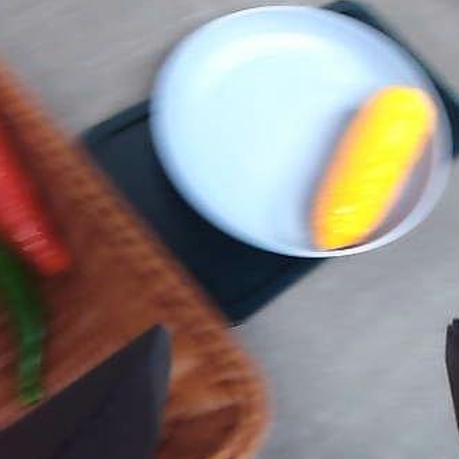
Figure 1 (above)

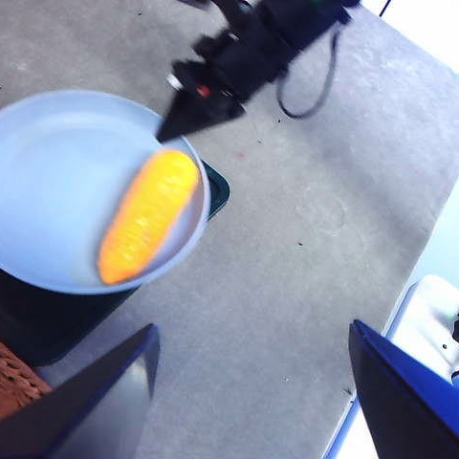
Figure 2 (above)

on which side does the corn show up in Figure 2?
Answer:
Left.
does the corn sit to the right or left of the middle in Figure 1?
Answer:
Right.
